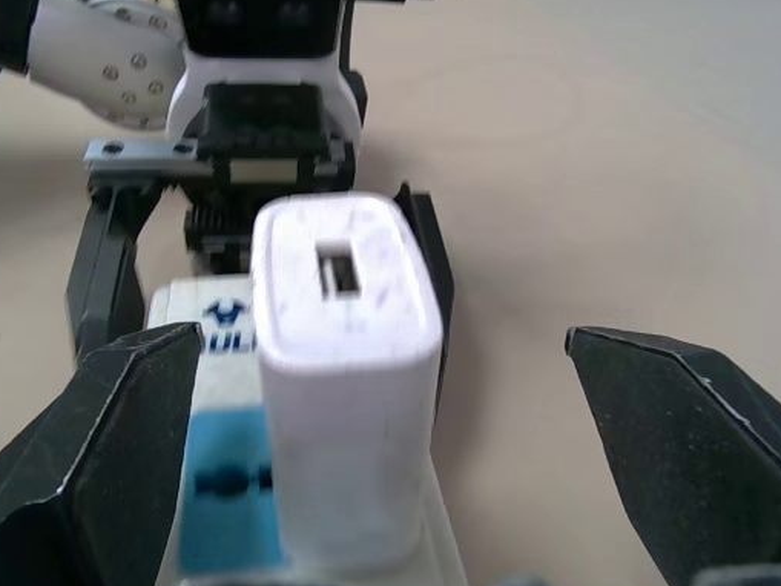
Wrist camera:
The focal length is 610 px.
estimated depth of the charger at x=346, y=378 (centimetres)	8.1
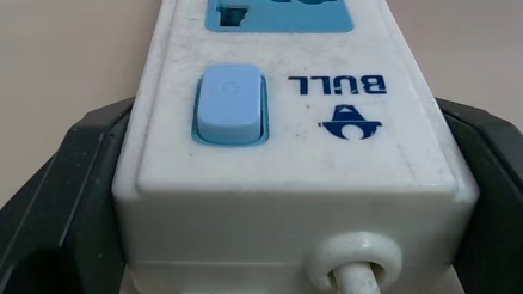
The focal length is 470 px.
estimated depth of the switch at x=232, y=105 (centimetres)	7.7
